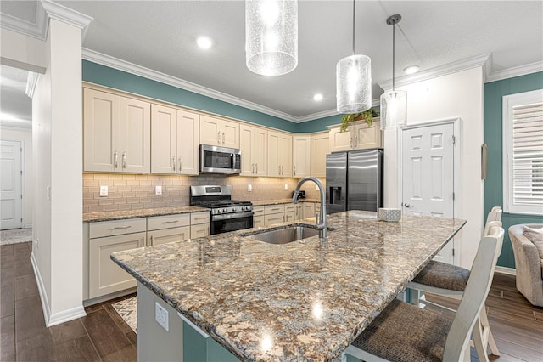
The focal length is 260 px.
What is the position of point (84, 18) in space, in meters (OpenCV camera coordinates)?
(-1.70, -1.48, 2.39)

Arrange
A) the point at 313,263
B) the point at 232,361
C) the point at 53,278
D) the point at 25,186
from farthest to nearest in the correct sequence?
the point at 25,186
the point at 53,278
the point at 313,263
the point at 232,361

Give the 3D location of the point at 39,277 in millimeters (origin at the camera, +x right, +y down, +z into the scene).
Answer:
(-2753, 1143, 3117)

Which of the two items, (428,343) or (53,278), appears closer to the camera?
(428,343)

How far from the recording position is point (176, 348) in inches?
41.4

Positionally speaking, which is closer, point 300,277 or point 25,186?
point 300,277

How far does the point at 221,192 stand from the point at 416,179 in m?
2.94

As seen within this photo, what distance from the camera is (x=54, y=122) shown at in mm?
2266

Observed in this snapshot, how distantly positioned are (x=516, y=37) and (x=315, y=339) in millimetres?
3772

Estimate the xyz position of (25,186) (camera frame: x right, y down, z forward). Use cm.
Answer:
(-634, 14, 676)

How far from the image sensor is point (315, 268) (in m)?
1.03

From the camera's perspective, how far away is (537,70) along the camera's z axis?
3.35 meters

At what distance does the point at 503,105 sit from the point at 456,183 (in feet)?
4.47

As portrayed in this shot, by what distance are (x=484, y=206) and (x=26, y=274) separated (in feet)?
20.9

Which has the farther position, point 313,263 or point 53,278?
point 53,278

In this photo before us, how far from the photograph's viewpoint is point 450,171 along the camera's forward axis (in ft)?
11.0

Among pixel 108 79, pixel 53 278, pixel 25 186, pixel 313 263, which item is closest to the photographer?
pixel 313 263

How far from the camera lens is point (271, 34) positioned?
1242 millimetres

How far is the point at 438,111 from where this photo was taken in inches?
137

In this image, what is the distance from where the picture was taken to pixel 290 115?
5766mm

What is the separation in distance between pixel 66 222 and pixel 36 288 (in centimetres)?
149

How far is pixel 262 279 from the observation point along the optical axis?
909mm

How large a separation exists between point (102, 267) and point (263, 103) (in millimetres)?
3596
